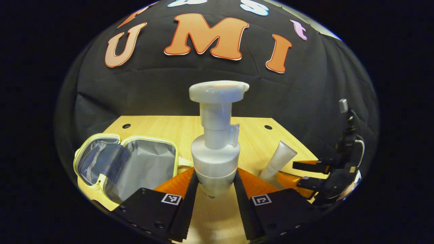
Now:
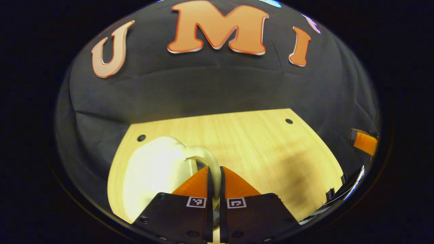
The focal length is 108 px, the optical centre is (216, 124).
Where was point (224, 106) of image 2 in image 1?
hidden
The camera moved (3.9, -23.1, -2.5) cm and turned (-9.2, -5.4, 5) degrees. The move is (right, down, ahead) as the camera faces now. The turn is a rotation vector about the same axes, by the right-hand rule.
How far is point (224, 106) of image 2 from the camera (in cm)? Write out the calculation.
In image 1: hidden, so can't triangulate
Depth by eye ~ 54.6 cm
